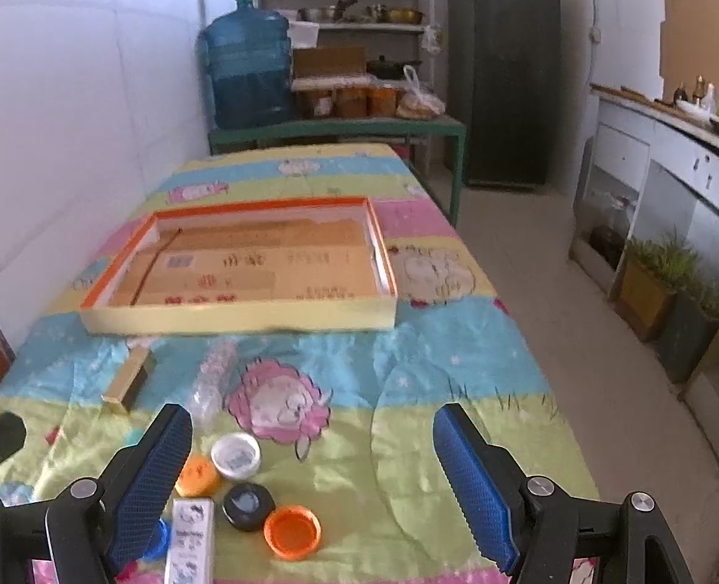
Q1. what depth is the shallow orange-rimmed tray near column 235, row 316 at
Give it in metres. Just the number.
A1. 0.309

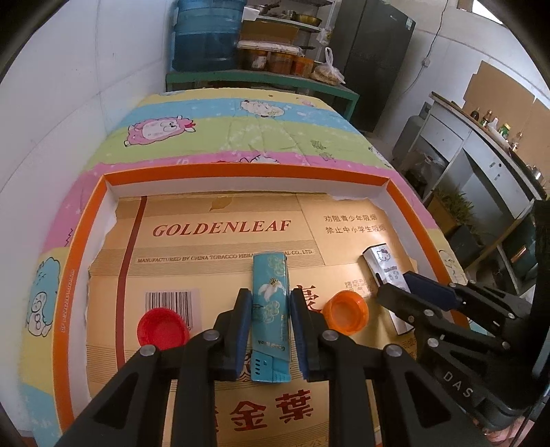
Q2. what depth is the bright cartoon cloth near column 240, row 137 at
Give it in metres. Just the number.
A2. 0.268

